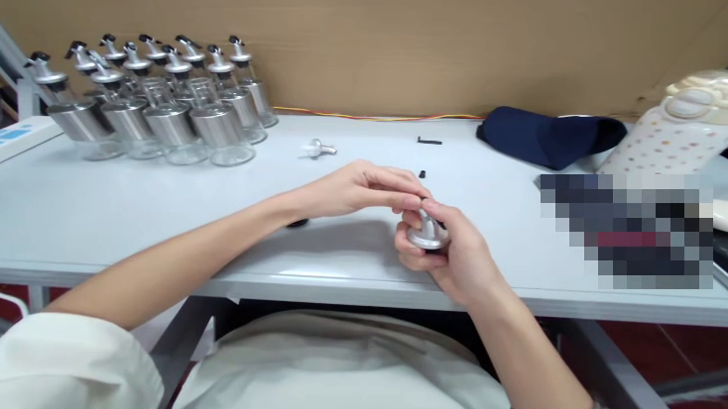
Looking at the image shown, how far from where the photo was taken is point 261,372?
386mm

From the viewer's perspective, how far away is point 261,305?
0.556 m

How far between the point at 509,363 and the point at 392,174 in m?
0.192

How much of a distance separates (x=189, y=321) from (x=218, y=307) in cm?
6.5

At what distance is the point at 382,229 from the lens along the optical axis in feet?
1.087

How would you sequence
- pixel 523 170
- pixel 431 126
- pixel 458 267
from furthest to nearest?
1. pixel 431 126
2. pixel 523 170
3. pixel 458 267

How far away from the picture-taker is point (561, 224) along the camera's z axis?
0.394 m

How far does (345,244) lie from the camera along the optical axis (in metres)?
0.319

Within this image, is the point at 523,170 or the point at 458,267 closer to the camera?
the point at 458,267

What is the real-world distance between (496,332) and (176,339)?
353 mm

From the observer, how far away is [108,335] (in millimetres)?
237

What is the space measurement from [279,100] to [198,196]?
0.847ft

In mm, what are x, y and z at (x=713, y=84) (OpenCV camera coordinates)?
(309, -141, 271)

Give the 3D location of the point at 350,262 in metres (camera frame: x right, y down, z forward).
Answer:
(-0.014, 0.067, 0.307)

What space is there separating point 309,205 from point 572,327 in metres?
0.400

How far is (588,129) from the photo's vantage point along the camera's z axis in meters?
0.387

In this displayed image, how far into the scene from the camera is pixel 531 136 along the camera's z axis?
0.429 meters

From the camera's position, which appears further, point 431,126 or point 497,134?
point 431,126

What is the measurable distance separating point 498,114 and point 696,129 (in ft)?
0.684

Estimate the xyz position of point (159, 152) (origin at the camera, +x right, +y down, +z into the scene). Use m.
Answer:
(-0.304, -0.101, 0.435)

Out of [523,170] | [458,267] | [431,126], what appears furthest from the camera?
[431,126]

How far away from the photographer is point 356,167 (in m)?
0.261

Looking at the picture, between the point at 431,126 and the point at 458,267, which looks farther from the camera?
the point at 431,126
